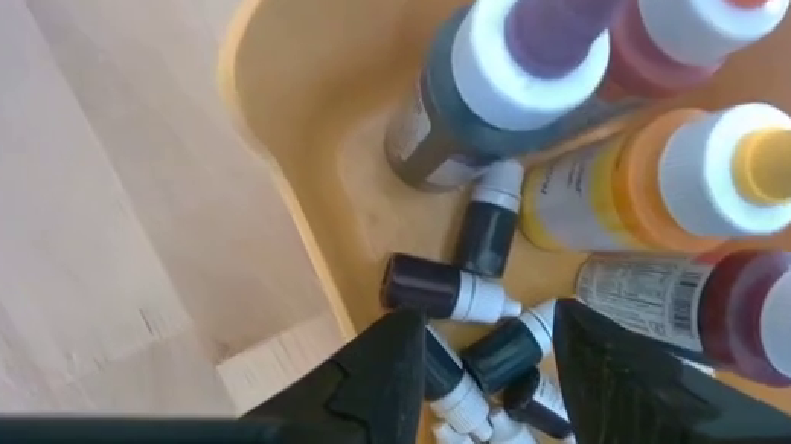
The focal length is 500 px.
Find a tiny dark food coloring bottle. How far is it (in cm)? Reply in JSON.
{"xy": [488, 229], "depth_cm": 17.6}
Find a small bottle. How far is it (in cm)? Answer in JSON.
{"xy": [422, 284], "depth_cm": 16.8}
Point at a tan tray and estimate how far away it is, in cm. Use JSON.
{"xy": [331, 32], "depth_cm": 12.4}
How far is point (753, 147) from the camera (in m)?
0.096
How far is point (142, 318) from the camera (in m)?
0.163
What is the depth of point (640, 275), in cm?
15.9
